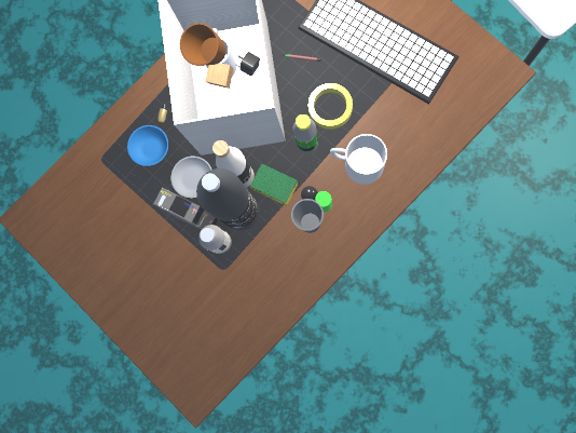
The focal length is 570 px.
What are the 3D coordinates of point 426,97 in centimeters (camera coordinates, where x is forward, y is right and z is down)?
(130.3, 31.7, -27.1)

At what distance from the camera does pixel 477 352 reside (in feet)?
6.662

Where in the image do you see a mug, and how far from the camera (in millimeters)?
(364, 158), 1304 millimeters

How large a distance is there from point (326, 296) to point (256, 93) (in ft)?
3.236

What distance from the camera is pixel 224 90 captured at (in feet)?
4.470

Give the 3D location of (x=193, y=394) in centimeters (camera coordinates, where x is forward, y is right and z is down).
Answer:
(125.6, -21.0, 39.7)

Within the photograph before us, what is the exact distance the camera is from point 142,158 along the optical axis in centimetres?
134.9

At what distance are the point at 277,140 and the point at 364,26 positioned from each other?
0.336 m

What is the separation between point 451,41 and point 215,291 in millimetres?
797

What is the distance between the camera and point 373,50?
52.35 inches

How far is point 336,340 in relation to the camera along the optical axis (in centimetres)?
208.5

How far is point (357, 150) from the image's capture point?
1.309 metres

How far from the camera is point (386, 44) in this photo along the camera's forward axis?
132.9cm

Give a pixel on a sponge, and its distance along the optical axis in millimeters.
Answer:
(274, 185), 1284 millimeters

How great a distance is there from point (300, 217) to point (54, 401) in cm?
143.7

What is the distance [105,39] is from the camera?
7.772ft

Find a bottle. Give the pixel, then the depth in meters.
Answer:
(233, 162), 1.158 meters
